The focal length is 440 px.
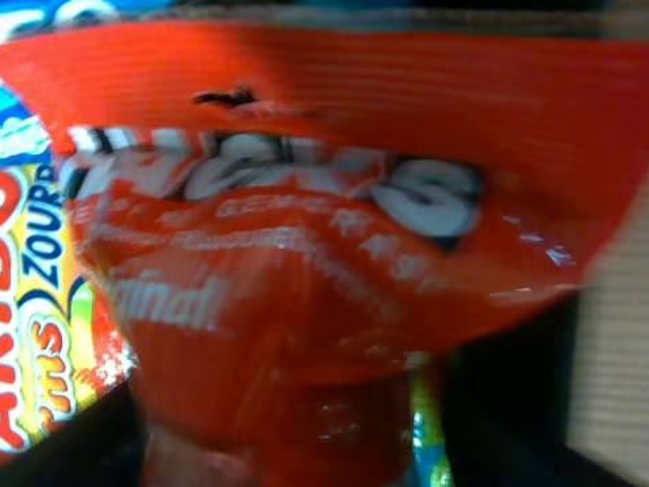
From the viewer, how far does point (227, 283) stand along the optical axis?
0.230 feet

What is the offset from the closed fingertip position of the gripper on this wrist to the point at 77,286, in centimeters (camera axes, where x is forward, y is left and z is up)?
(2.6, 6.3, 2.2)

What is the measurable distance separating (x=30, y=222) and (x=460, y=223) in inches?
4.64

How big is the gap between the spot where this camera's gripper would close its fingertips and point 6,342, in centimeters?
9.4

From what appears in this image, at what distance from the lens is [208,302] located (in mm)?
70

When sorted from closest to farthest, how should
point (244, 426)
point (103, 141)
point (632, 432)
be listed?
point (244, 426) → point (103, 141) → point (632, 432)

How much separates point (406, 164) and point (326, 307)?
0.030 meters

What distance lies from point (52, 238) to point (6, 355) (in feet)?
0.131

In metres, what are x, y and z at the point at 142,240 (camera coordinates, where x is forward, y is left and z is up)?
(0.077, 0.033, 0.001)

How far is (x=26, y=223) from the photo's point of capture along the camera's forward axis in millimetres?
121

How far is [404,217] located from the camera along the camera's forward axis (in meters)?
0.074

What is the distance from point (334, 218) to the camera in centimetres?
7.2

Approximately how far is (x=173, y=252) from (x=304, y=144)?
0.102 ft

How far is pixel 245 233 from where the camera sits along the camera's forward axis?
0.073m

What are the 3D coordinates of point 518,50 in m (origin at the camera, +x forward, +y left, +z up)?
(0.065, -0.028, 0.028)

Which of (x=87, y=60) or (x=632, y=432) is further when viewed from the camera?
(x=632, y=432)

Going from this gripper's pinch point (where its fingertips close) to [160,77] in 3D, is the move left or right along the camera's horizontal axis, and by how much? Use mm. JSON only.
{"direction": "left", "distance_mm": 23}

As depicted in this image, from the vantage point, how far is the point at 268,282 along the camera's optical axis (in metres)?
0.069

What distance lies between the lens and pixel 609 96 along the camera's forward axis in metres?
0.066

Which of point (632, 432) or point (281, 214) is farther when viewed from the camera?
point (632, 432)

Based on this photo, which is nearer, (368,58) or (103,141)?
(368,58)

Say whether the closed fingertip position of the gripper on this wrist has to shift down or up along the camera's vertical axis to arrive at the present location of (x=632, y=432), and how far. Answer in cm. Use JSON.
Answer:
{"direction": "down", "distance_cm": 3.0}

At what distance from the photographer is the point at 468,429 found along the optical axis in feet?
0.269

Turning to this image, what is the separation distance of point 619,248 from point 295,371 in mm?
128

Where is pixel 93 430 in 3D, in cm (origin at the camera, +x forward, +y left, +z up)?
(7.1, 3.9, -3.2)

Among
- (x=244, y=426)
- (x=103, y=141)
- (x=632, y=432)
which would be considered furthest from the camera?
(x=632, y=432)
